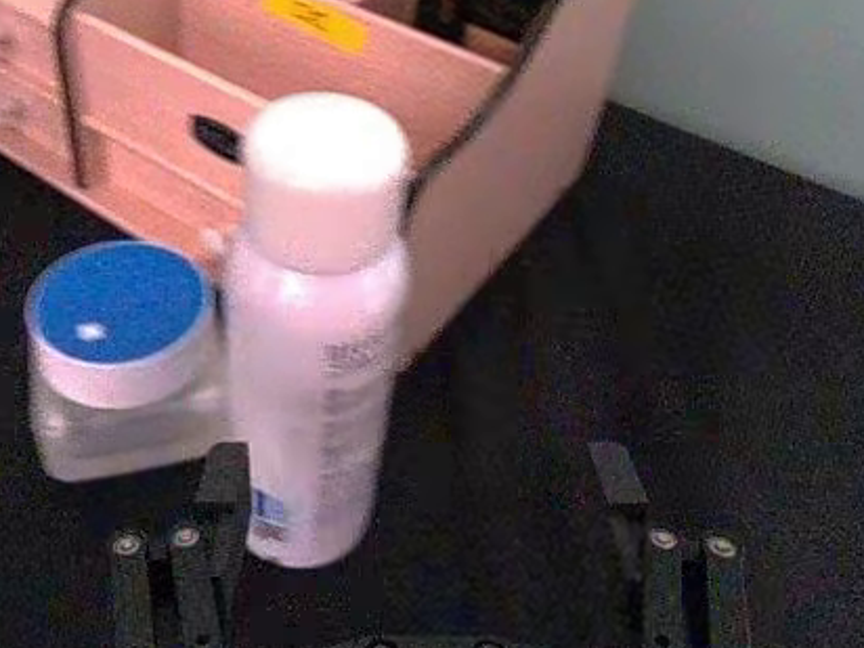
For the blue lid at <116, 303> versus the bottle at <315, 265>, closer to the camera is the bottle.
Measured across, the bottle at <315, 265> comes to 4.1 cm.
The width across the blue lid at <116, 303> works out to 5.3 cm.
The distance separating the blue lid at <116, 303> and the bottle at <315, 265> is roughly 10.2 cm.
